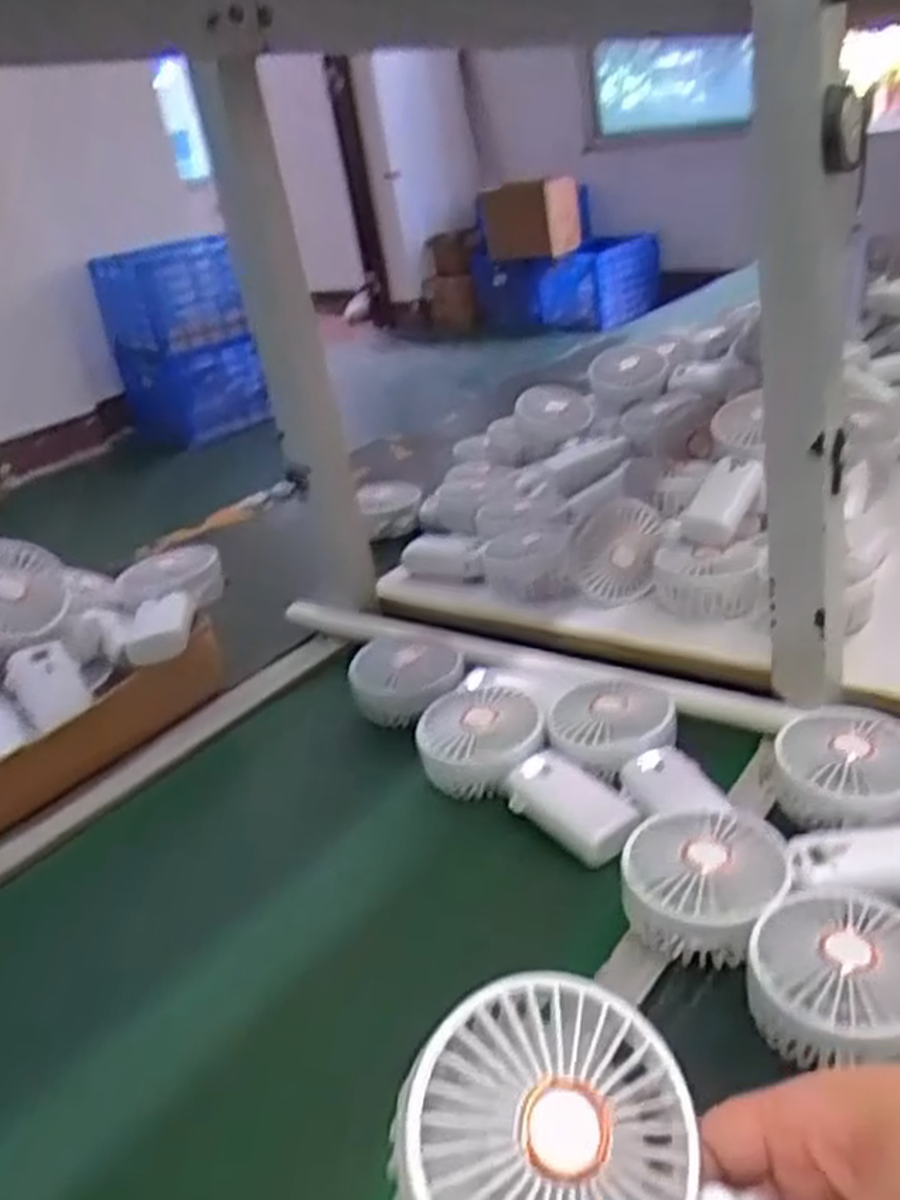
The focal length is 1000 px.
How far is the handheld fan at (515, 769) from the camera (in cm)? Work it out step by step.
Edges: (423, 713), (638, 821)
Physical size ≈ 16.5 cm
Apparent size = √((638 - 423)² + (821 - 713)²) = 241 px
Distance = focal length × physical size / apparent size = 1000 × 16.5 / 241 = 68.5 cm
